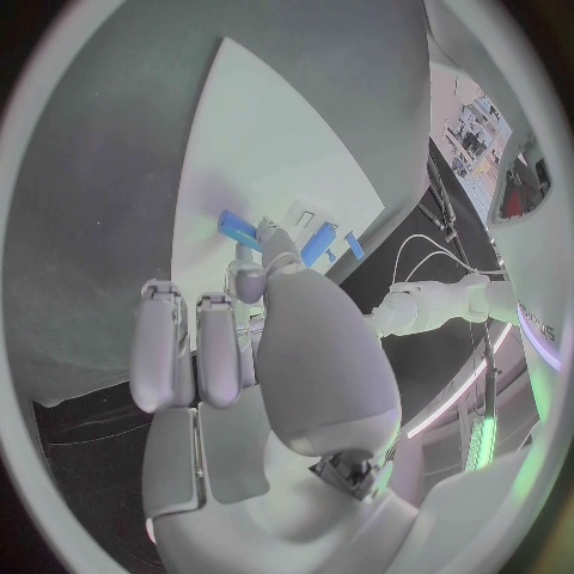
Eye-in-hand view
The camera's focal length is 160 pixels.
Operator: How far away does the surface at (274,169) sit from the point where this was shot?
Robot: 11.4 cm
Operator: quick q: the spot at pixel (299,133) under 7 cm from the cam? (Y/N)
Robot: N
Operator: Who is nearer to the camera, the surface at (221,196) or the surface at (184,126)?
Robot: The surface at (184,126)
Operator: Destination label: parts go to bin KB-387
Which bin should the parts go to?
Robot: Bin KB-387
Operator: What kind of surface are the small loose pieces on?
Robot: They are on a flat, pale, whitish surface.
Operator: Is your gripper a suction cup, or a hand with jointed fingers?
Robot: It is a hand with jointed fingers.
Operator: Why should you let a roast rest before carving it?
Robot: Resting lets the juices settle back into the meat, so less is lost when it is cut.
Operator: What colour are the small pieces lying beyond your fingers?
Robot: Blue
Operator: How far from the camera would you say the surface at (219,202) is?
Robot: 11.0 cm
